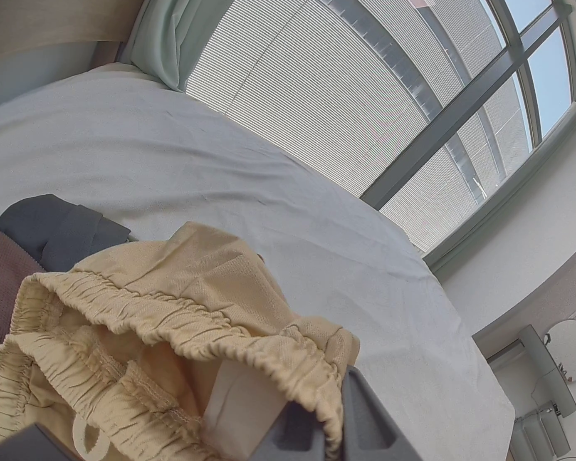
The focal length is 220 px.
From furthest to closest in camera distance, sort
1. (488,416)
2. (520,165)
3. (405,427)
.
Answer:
(520,165) → (488,416) → (405,427)

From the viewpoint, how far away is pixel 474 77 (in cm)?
94.8

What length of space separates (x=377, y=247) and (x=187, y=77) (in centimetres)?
106.8

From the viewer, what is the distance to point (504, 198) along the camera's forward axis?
4.356ft

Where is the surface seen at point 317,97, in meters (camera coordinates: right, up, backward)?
(0.125, 0.683, -1.013)

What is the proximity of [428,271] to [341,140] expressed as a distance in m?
0.967

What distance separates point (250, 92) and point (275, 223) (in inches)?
31.56

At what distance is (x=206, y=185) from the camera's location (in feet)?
1.417

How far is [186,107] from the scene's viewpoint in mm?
698

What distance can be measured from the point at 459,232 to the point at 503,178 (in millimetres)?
696

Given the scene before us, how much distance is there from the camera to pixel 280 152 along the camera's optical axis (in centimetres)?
96.9

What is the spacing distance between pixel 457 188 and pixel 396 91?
95.1 cm

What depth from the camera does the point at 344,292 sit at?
1.444 feet

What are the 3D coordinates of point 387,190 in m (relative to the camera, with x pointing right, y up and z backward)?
(0.653, 0.278, -1.333)

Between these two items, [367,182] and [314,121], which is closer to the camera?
[314,121]

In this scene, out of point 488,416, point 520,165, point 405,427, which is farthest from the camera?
point 520,165

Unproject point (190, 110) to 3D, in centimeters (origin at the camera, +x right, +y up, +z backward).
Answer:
(-35.6, 42.7, -70.7)

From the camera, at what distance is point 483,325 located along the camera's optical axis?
4.143 feet

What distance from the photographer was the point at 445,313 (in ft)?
2.526

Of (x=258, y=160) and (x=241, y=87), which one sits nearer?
(x=258, y=160)

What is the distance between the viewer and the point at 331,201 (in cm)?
88.2

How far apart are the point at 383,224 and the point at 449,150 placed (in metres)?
0.752
